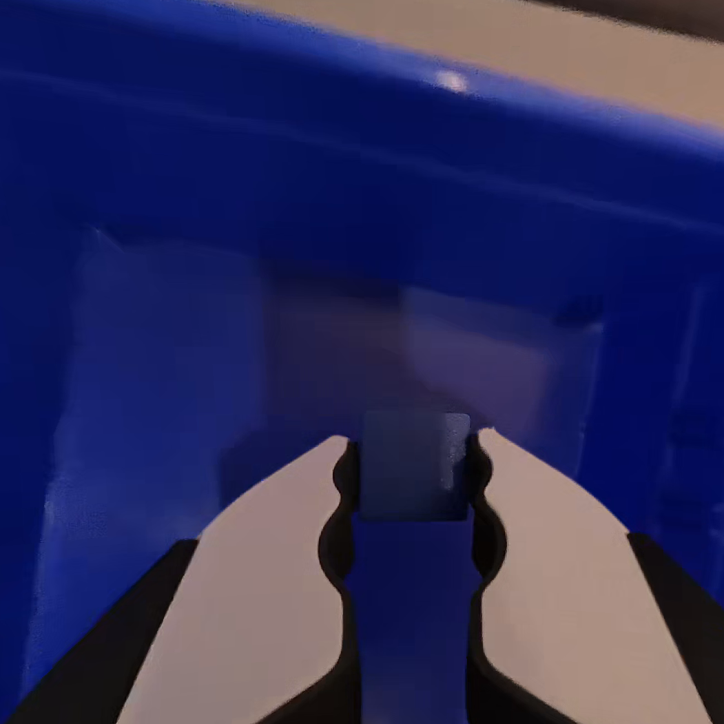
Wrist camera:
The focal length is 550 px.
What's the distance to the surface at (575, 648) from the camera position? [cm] around 6.6 centimetres
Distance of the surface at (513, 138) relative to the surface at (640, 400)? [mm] around 94 millimetres
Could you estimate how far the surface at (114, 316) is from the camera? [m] around 0.204 metres
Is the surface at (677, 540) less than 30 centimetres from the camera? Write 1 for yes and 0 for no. 1
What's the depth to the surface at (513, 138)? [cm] around 11.9 centimetres
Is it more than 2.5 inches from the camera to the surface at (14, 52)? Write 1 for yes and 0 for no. 1
